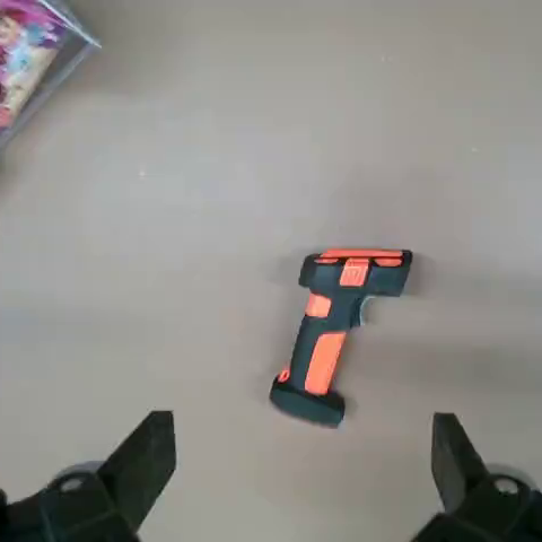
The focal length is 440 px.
**Question:** I'm trying to aim at the black-and-orange scanner located at (x=341, y=279) — tell me the sideways and up/down shift. Report lengths in m.
**Answer:** 0.015 m to the right and 0.016 m up, roughly.

**Question:** From where this photo was taken, how far away is the black-and-orange scanner located at (x=341, y=279)? Report lengths in m.
**Answer:** Depth: 0.409 m.

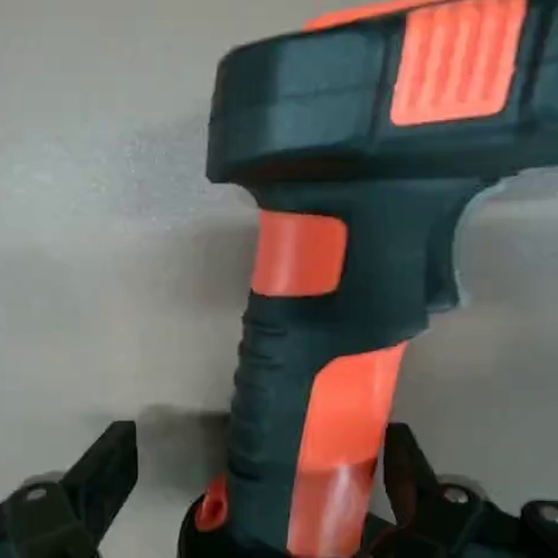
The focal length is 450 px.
**Question:** I'm trying to aim at the handheld scanner located at (x=363, y=124) — tell me the sideways and up/down shift. Report lengths in m.
**Answer:** 0.024 m to the right and 0.090 m up, roughly.

**Question:** From where this photo was taken, how far away is the handheld scanner located at (x=363, y=124)? Report lengths in m.
**Answer:** Depth: 0.087 m.

